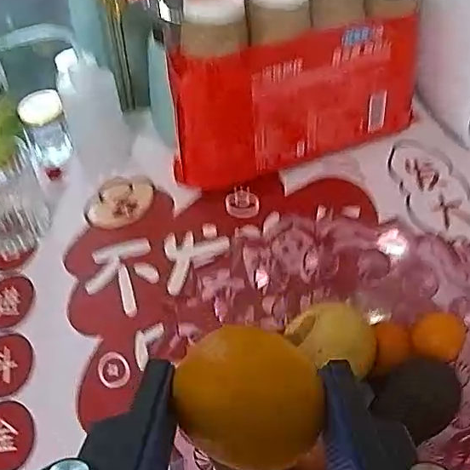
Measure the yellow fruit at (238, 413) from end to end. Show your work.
Physical span ≈ 3.0 cm
Edge pixels: (208, 454), (291, 344)
Span in the image = sqrt((291 - 208)^2 + (454 - 344)^2) = 138 px
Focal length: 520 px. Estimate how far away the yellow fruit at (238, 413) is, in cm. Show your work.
Distance from the camera = focal length * physical span / span in the image = 520 * 3.0 / 138 = 11.3 cm
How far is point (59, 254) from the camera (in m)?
0.49
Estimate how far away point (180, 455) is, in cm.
29.4
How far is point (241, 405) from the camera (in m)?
0.10
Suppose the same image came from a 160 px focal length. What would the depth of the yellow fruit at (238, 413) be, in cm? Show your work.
Distance from the camera = focal length * physical span / span in the image = 160 * 3.0 / 138 = 3.5 cm
